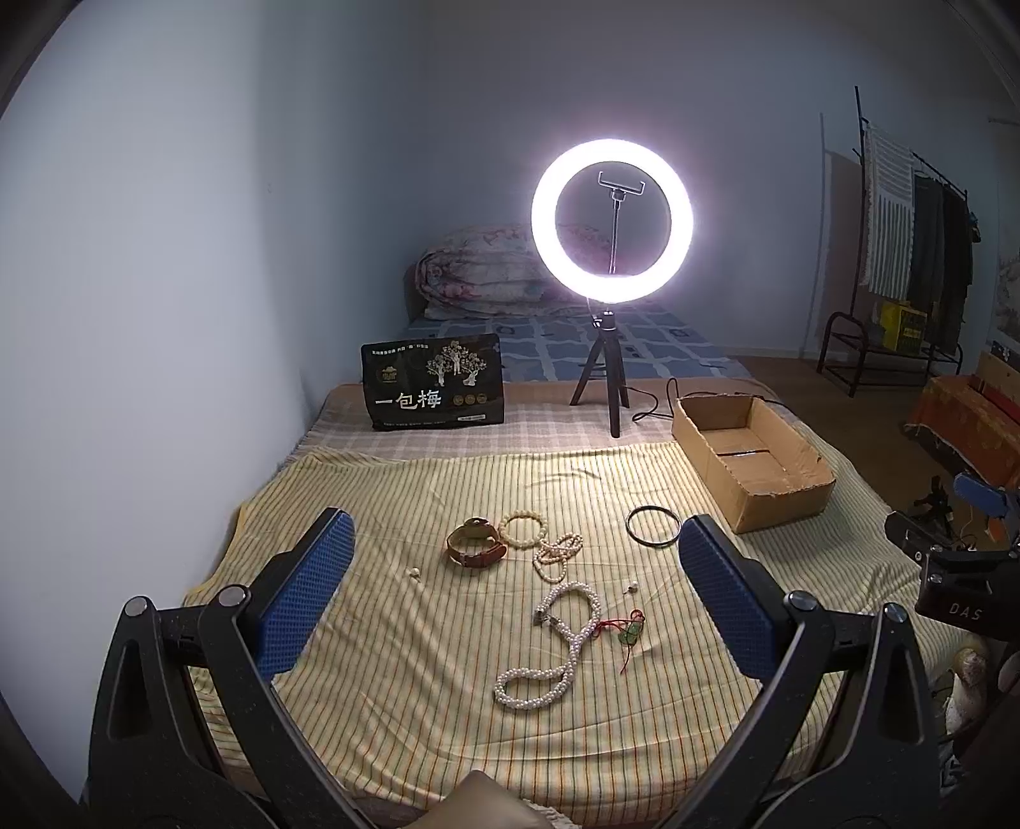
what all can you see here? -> there's a ring light on a tripod, a black printed bag, an open cardboard box, a watch, some beaded jewelry, a dark bangle, a green pendant on red cord, folded bedding and a clothes rack.
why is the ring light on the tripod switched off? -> it's actually switched on and glowing bright white.
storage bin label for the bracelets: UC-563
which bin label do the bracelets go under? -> UC-563
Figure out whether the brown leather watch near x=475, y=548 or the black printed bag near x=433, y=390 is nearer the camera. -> The brown leather watch
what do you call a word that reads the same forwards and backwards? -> it's called a palindrome, like "level".
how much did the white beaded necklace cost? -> can't tell from a photo
